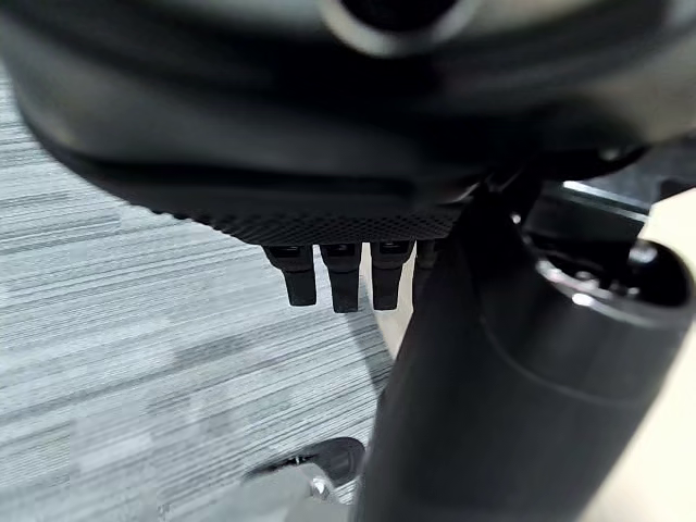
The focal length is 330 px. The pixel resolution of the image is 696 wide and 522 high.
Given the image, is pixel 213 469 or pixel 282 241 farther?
pixel 213 469

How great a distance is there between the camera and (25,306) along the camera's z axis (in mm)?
527

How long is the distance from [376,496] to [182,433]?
21.85 inches

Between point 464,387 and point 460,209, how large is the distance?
0.127 feet

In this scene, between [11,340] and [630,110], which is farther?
[11,340]

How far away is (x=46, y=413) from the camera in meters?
0.49

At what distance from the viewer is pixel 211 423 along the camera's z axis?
536mm

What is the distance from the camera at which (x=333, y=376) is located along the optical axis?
0.60 meters

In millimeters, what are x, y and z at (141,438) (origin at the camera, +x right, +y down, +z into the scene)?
(-342, 255, 509)

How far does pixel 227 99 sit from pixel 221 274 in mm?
609

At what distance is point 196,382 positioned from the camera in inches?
21.61

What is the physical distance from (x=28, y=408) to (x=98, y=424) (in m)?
0.10

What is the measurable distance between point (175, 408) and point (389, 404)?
0.57m

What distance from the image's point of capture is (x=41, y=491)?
461mm

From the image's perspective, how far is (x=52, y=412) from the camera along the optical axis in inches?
19.38

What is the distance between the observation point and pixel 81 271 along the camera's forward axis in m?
0.56

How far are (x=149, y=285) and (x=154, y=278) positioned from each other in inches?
0.55

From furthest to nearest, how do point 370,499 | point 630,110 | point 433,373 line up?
point 370,499
point 433,373
point 630,110

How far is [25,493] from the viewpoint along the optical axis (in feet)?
1.49

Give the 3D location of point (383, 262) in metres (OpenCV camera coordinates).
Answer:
(0.008, -0.004, 0.134)

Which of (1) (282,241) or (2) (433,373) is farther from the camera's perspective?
(1) (282,241)

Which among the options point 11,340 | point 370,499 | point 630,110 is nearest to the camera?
point 630,110

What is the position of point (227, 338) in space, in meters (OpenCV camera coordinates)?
(-0.239, 0.115, 0.580)
